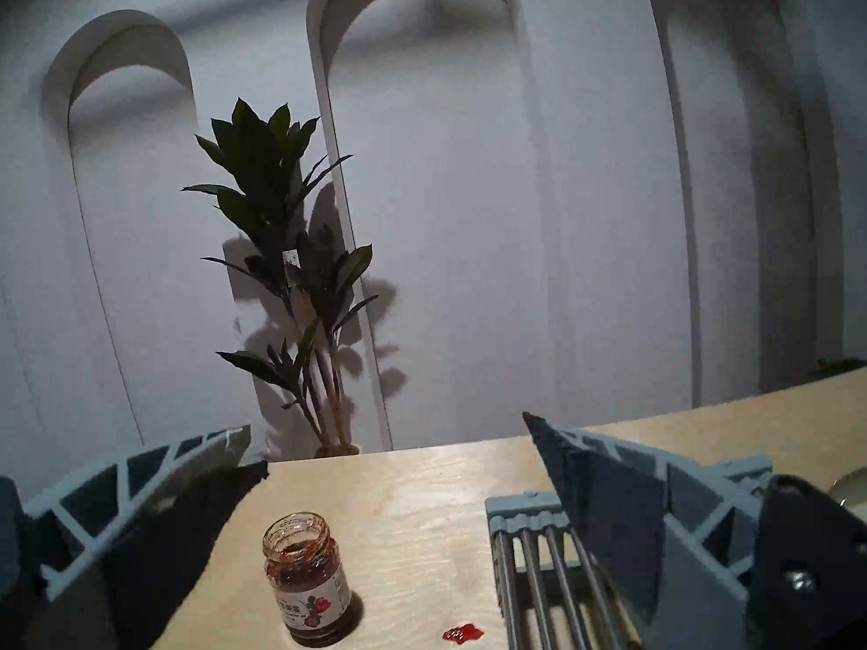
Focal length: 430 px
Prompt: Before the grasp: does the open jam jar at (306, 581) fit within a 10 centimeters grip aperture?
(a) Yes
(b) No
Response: a

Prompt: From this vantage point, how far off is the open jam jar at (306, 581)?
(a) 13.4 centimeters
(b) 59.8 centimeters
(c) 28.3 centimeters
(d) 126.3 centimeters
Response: c

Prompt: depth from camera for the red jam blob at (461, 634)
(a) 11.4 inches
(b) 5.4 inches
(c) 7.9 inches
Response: a

